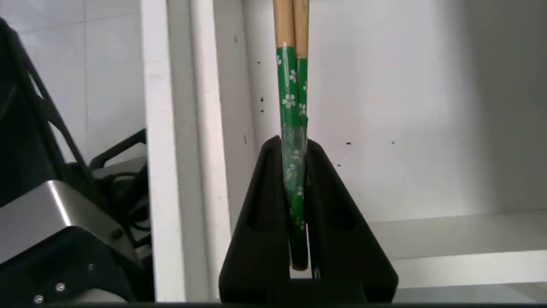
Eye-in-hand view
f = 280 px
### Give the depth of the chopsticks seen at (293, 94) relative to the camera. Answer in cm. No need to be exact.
9cm

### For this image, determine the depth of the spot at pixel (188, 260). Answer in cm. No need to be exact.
17cm

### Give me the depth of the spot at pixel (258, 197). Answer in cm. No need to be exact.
10cm

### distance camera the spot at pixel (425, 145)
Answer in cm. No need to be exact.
31cm

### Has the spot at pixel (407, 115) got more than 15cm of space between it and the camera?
Yes

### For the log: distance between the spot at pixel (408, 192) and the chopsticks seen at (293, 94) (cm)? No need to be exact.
27cm

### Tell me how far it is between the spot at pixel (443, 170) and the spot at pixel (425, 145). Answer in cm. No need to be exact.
3cm

